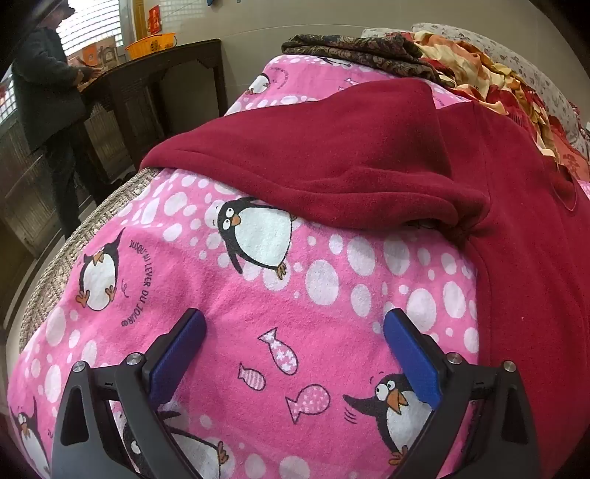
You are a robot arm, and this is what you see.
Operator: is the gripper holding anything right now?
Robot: No, the gripper is open with nothing between its fingers.
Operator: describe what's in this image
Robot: A dark red long-sleeved garment is spread over pink penguin-print fabric, with more folded fabrics behind it, a person standing by a dark table at the back left, and two gripper fingers in the foreground.
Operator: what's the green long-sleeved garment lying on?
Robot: The garment is actually dark red, and it's lying on pink fabric with a penguin print.
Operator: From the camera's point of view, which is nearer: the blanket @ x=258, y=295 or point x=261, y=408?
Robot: Point x=261, y=408
